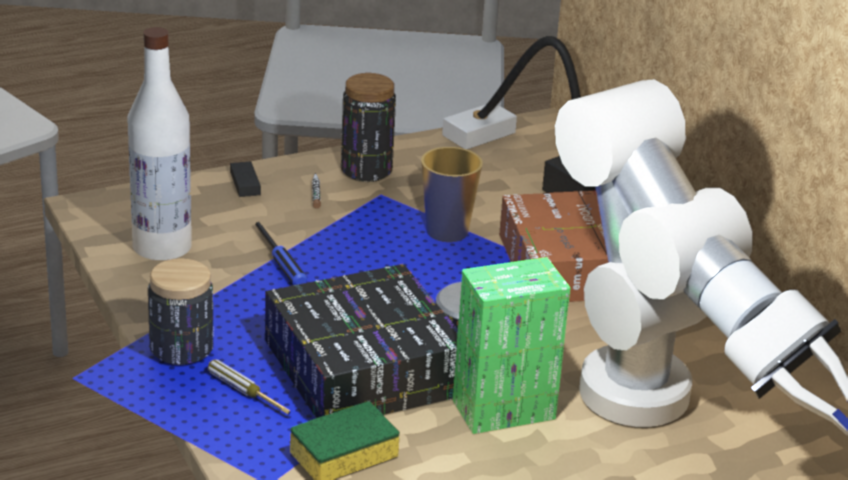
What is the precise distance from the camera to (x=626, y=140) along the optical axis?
1.890 metres

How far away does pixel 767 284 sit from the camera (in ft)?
5.996

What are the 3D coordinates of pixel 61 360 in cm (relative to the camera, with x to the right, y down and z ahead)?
(-66.1, 22.0, 321.0)

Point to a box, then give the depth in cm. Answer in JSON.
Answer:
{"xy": [510, 344], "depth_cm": 192.5}

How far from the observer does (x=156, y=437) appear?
3030 millimetres

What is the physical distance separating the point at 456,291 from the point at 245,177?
0.413m

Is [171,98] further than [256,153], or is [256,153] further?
[256,153]

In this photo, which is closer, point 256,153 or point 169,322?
point 169,322

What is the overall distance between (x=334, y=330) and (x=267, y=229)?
0.361 m

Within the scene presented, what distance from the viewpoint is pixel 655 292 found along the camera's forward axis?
74.30 inches

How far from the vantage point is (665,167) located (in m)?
1.898

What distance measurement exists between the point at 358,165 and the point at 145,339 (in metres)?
0.472

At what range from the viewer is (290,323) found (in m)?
2.016

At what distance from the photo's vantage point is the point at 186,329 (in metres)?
2.027

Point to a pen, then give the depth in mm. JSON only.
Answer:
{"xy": [316, 192], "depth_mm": 2403}

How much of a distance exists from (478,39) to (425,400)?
150.7 centimetres

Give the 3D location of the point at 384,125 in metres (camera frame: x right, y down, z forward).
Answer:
(-0.054, -0.157, 2.413)

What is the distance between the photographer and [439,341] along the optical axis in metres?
2.000

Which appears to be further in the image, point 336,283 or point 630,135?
point 336,283
